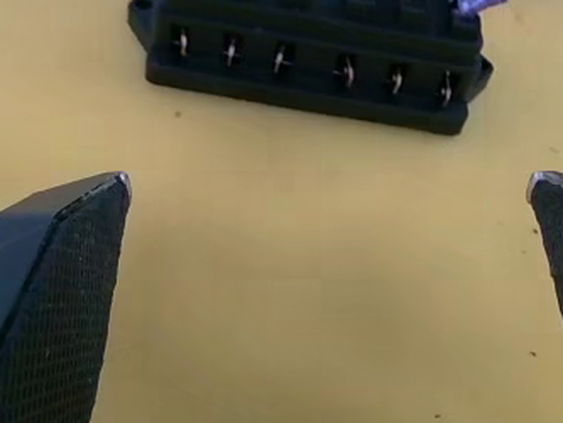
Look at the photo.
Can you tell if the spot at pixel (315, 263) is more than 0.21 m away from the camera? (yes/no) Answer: no
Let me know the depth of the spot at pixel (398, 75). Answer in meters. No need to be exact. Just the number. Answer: 0.17
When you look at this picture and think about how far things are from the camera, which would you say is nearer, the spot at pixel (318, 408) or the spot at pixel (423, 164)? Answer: spot at pixel (318, 408)
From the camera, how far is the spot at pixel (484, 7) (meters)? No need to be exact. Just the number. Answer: 0.17
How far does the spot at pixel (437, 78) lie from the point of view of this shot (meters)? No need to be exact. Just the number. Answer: 0.17
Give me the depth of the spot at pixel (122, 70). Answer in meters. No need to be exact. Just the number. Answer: 0.18
